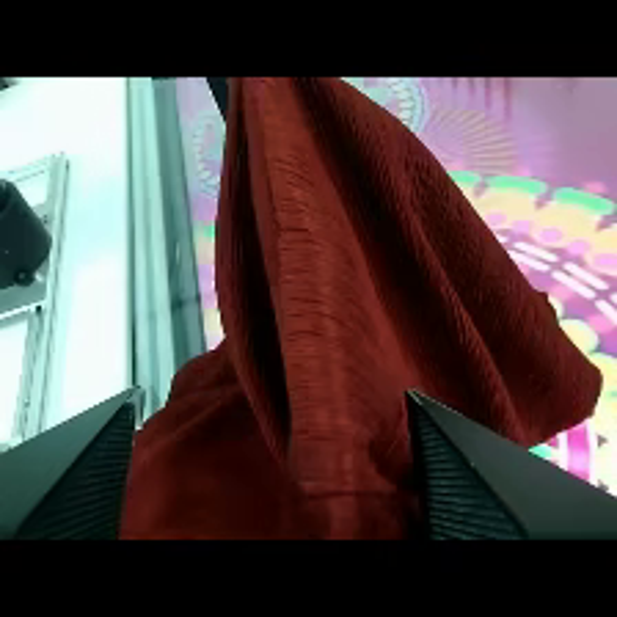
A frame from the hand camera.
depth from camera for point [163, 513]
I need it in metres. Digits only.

0.420

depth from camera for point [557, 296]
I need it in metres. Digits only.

0.498

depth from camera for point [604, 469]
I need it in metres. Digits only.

0.394

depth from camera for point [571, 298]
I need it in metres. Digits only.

0.493

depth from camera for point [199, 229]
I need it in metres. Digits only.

0.682

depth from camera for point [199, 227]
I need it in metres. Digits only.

0.685

